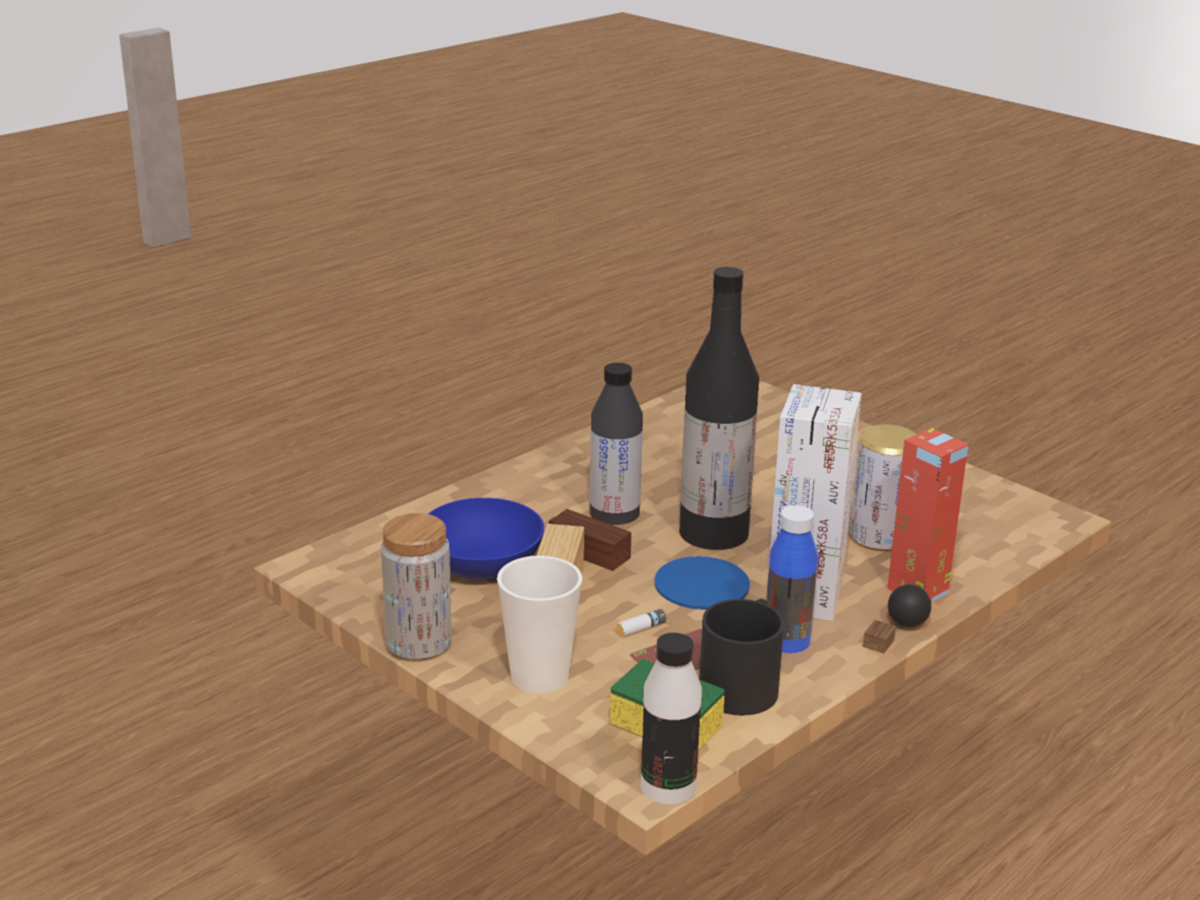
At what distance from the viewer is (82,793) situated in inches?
98.24

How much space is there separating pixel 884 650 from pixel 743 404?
288 millimetres

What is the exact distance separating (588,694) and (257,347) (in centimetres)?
272.3

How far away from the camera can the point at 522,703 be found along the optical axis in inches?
57.93

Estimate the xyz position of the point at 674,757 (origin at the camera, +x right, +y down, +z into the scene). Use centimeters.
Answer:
(6.1, 25.3, 132.7)

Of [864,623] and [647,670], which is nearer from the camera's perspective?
[647,670]

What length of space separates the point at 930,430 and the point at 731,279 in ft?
0.81

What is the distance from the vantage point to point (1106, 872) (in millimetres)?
2375

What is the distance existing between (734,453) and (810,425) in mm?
170

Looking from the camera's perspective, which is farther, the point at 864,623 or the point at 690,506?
the point at 690,506

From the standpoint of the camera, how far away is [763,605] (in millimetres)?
1482

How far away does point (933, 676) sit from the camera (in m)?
2.81

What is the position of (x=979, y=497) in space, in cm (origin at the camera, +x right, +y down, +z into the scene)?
(43.1, 5.4, 183.5)

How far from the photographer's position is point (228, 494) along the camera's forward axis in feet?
11.00

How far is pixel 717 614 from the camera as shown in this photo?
1.49 meters

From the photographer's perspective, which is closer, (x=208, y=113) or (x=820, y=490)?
(x=820, y=490)

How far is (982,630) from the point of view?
294.4cm
